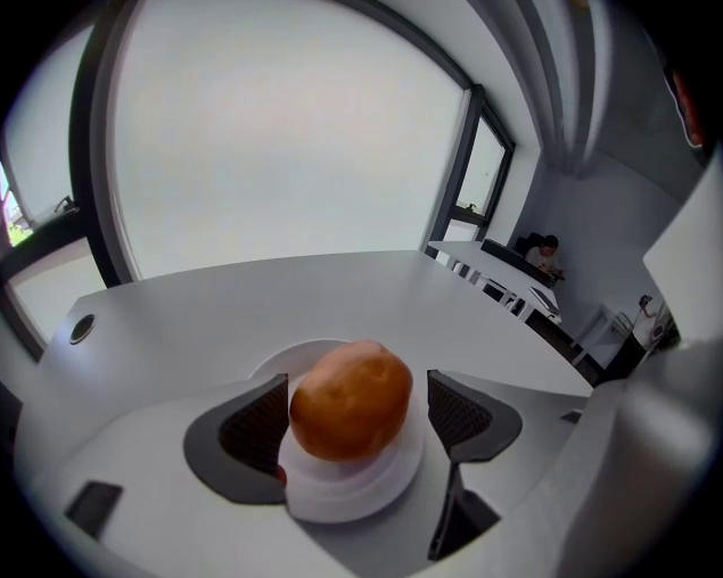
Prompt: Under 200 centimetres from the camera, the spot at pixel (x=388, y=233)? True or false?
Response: true

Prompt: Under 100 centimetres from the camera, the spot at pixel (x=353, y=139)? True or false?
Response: true

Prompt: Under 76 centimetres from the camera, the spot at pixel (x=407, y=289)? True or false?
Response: true

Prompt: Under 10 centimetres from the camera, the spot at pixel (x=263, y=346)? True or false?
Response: false

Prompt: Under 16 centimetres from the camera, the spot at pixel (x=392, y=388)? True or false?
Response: true

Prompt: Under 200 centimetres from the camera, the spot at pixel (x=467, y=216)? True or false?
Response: true

